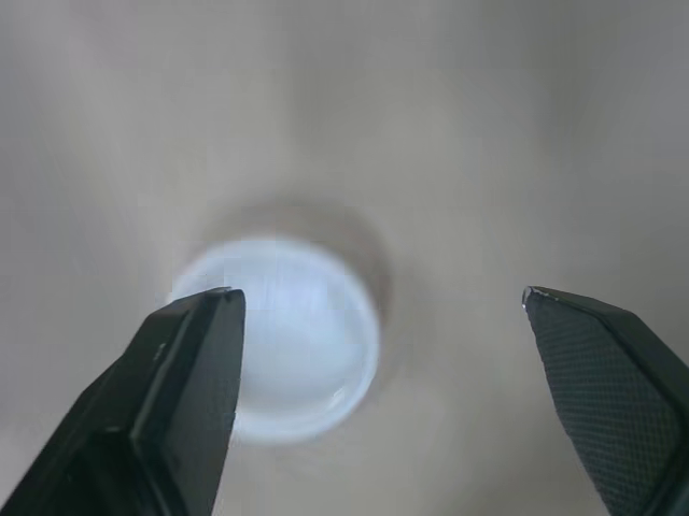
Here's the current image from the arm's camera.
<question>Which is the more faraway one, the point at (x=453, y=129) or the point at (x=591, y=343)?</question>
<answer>the point at (x=453, y=129)</answer>
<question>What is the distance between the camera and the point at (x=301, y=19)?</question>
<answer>4.5 inches</answer>
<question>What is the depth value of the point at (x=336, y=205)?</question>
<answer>5.0 inches</answer>
